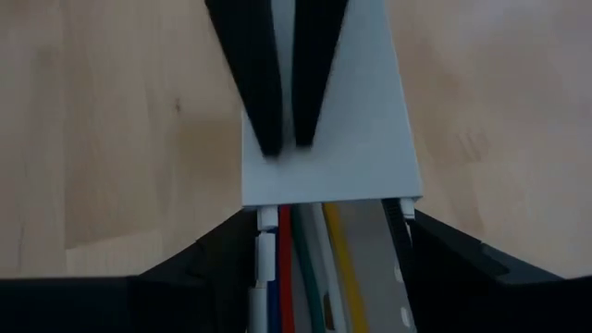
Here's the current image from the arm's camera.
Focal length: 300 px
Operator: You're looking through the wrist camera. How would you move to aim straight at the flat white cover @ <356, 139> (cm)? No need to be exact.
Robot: right: 1 cm, up: 3 cm
